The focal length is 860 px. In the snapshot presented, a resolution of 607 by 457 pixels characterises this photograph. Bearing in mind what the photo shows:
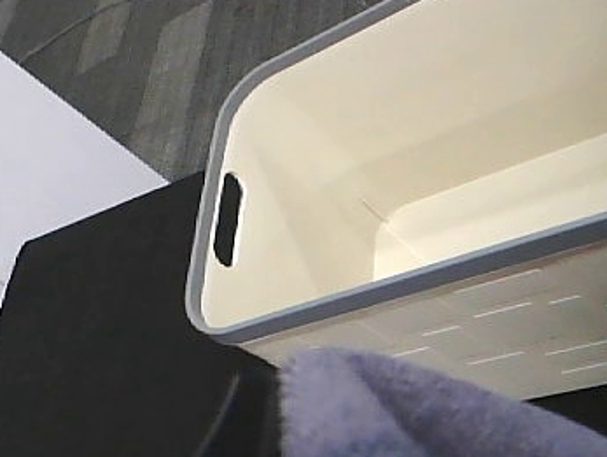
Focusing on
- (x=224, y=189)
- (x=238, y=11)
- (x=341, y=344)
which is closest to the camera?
(x=341, y=344)

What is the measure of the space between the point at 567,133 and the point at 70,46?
306.7cm

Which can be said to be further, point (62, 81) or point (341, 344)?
point (62, 81)

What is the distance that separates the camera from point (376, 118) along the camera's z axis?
2.412 feet

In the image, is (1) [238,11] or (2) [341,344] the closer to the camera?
(2) [341,344]

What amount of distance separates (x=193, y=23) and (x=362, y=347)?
2.491 metres

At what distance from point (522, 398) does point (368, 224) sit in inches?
9.35

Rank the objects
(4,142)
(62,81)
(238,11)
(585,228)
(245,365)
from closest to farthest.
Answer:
1. (585,228)
2. (245,365)
3. (4,142)
4. (238,11)
5. (62,81)

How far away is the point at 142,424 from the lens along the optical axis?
2.882 ft

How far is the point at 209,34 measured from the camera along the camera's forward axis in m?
2.805

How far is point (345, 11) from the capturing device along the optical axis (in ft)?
7.787

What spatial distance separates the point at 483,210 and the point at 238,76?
6.211 ft

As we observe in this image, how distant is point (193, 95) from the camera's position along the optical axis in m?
2.677

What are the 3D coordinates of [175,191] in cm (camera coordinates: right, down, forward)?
(-15.7, -4.5, 105.3)

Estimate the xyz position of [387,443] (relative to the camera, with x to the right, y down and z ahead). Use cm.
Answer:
(0.9, 2.4, 9.8)

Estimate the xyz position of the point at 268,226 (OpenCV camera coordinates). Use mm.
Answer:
(-29, -1, 714)

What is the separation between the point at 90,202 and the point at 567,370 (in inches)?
42.67

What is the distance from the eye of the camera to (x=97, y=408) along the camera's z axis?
93.8 cm

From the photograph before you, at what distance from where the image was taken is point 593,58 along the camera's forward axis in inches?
25.60

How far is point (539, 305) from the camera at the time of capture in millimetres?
516

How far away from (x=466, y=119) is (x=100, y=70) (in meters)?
2.667

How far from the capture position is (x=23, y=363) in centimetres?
107.8

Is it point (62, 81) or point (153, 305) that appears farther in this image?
point (62, 81)
